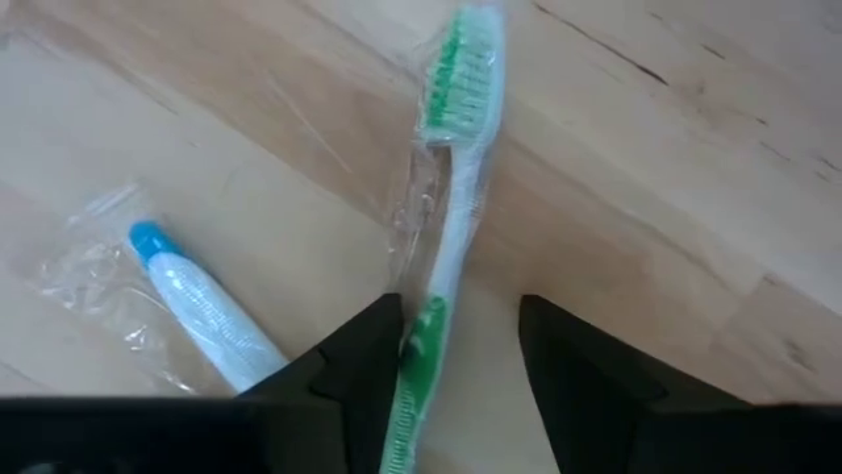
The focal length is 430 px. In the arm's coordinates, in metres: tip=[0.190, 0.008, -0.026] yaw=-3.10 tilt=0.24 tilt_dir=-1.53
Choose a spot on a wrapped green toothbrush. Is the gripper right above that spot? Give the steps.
Wrapped green toothbrush: pixel (447, 250)
Where the gripper would land: (461, 311)
Gap right in the image ≈ -0.004 m
Gap up in the image ≈ 0.017 m
Image right, in the arm's axes = (cos(yaw), sin(yaw)) = (cos(-3.10), sin(-3.10)) = (-0.999, -0.042)
Image up, in the arm's axes = (-sin(yaw), cos(yaw)) = (0.042, -0.999)
Move = gap right × image right + gap up × image up = -0.004 × (-0.999, -0.042) + 0.017 × (0.042, -0.999) = (0.005, -0.017) m
Target = tip + move = (0.190, 0.008) + (0.005, -0.017) = (0.195, -0.009) m
Distance to move = √(0.005² + (-0.017)²) = 0.018 m
Lined up (within 0.02 m)? 0.018 < 0.02, so yes
